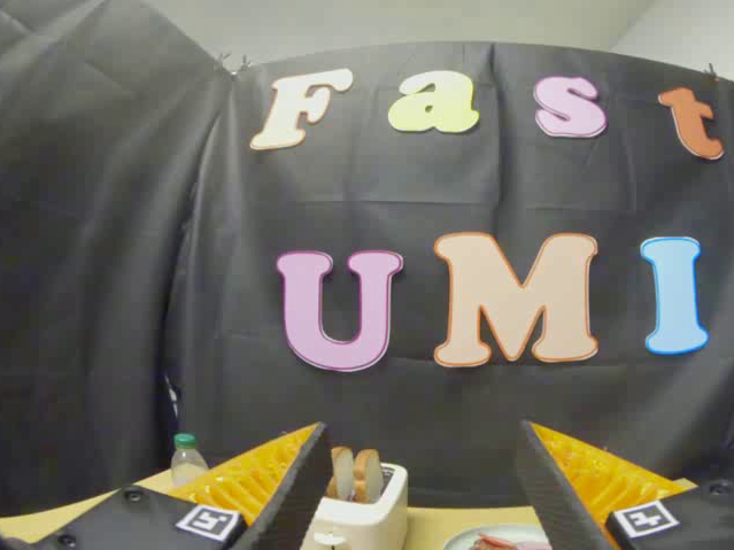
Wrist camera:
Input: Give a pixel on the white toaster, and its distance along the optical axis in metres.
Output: <356, 539>, 0.34 m
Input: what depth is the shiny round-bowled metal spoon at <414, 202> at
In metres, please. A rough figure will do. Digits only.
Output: No shiny round-bowled metal spoon in view.
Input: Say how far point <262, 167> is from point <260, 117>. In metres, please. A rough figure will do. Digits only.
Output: 0.22
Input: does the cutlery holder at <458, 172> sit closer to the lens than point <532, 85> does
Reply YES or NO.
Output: Not in frame.
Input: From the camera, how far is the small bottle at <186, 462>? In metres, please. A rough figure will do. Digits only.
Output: 0.43
